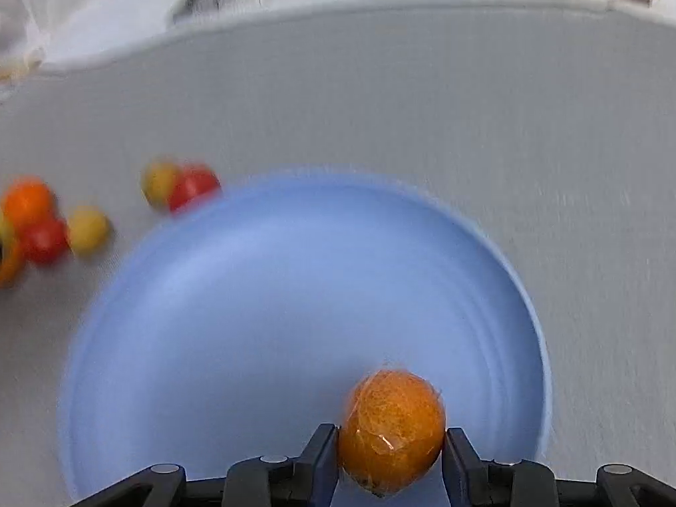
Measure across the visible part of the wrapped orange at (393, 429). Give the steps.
Actual span ≈ 3.6 cm
Edge pixels: (372, 493), (412, 373)
Apparent span = √((412 − 372)² + (493 − 373)²) = 126 px
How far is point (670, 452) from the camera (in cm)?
18.4
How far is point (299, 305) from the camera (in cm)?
22.6
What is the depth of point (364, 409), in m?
0.135
